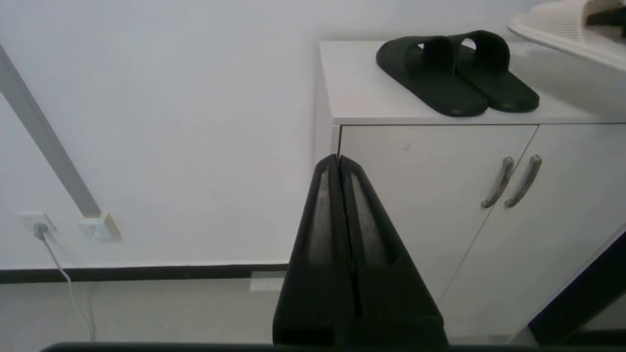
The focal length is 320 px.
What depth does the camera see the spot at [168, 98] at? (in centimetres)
57.2 cm.

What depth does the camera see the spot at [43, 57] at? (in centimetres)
51.4 cm.

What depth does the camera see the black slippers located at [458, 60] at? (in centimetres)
39.7 cm.

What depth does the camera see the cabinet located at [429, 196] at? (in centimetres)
41.0 cm.

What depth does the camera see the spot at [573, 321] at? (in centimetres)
71.1 cm.

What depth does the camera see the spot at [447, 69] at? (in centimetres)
39.6 cm.

